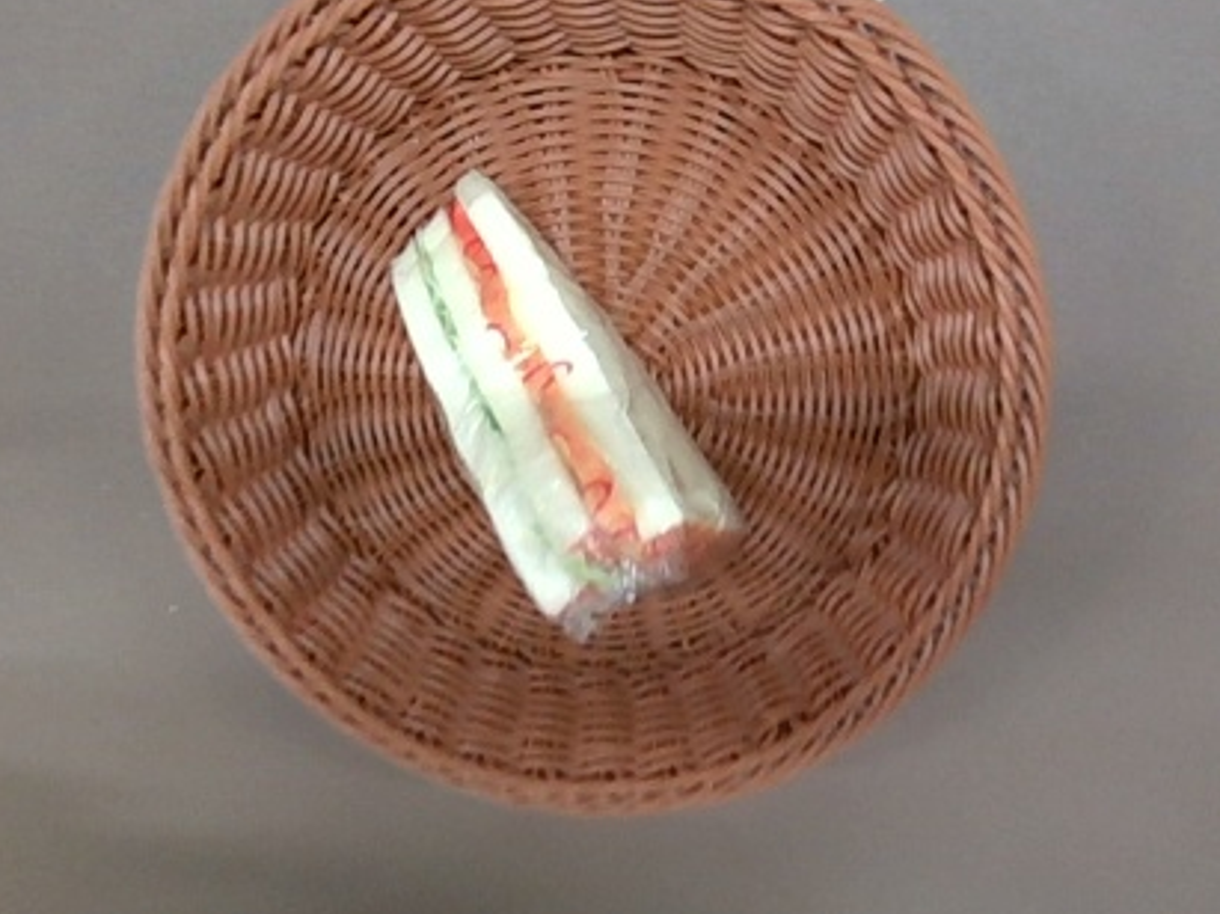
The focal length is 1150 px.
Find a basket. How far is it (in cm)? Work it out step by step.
Location: (903, 176)
Edges: (245, 632), (943, 74)
Apparent size = √((943 − 245)² + (632 − 74)²) = 894 px
Physical size ≈ 28.9 cm
Depth = focal length × physical size ÷ apparent size = 1150 × 28.9 ÷ 894 = 37.2 cm
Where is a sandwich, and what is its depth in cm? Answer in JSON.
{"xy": [553, 411], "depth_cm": 32.5}
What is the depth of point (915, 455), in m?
0.409
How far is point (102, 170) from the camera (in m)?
0.399
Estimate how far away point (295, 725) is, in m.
0.469
